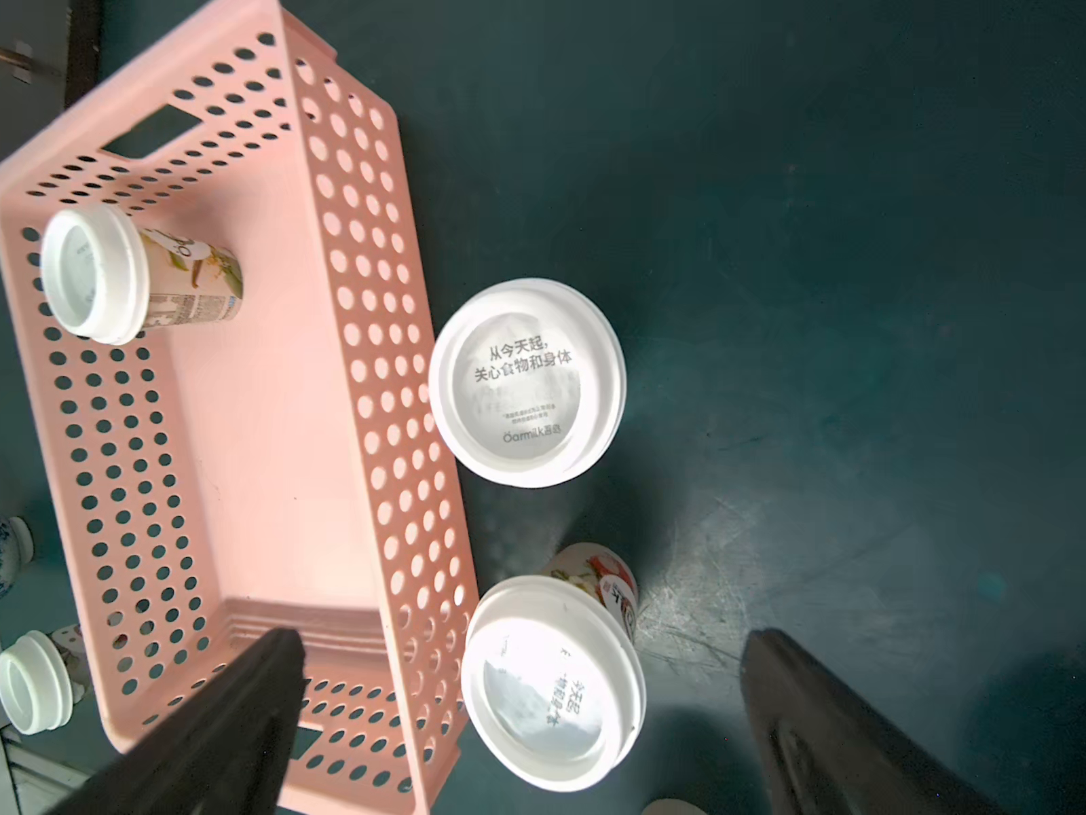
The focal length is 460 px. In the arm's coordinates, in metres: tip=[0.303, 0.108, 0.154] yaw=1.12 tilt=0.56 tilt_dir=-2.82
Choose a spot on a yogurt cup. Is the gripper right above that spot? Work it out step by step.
Yogurt cup: at (131, 278)
Going straight down, the gripper lands at: (633, 488)
Error right in the picture ≈ -0.257 m
Error up in the picture ≈ 0.099 m
Picture right, in the arm's axes = (cos(yaw), sin(yaw)) = (cos(1.12), sin(1.12)) = (0.436, 0.900)
Picture up, in the arm's axes = (-sin(yaw), cos(yaw)) = (-0.900, 0.436)
Move = error right × picture right + error up × picture up = -0.257 × (0.436, 0.900) + 0.099 × (-0.900, 0.436) = (-0.201, -0.188) m
Goal = tip + move = (0.303, 0.108) + (-0.201, -0.188) = (0.102, -0.080) m
Distance to move = √((-0.201)² + (-0.188)²) = 0.275 m
Lined up (within 0.02 m)? 0.275 ≥ 0.02, so no
